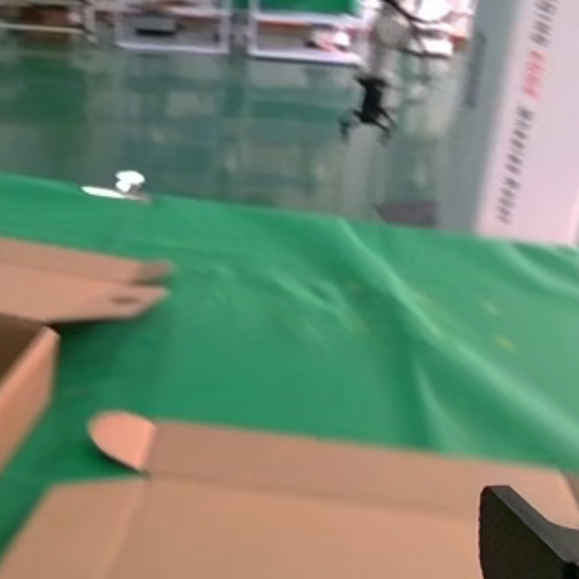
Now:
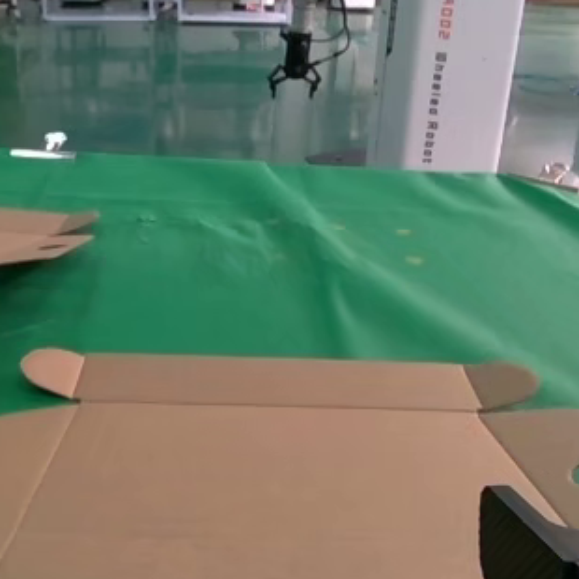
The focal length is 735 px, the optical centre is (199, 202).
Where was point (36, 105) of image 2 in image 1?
[103, 131]
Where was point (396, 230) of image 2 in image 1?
[484, 306]
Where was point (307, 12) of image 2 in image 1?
[383, 56]
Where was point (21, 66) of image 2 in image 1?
[91, 90]
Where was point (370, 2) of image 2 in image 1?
[446, 48]
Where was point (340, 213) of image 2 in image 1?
[424, 282]
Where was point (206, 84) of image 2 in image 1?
[273, 121]
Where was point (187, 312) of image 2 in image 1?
[263, 382]
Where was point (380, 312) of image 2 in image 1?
[468, 400]
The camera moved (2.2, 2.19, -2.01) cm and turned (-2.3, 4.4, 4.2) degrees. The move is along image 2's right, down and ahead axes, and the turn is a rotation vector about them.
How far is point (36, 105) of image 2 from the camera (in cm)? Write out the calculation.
Same point in image 1: (103, 131)
Lens distortion: small
With the camera's turn undone = (103, 131) rotated by (2.3, -4.4, -4.2) degrees = (38, 109)
Disparity in y = 109 - 105 = 4 px, too small to triangulate
Depth ≈ 381.6 cm
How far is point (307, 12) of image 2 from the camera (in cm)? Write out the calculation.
Same point in image 1: (383, 56)
Lens distortion: small
With the camera's turn undone = (383, 56) rotated by (2.3, -4.4, -4.2) degrees = (313, 17)
Disparity in x = 313 - 307 = 6 px, too small to triangulate
Depth ≈ 203.8 cm
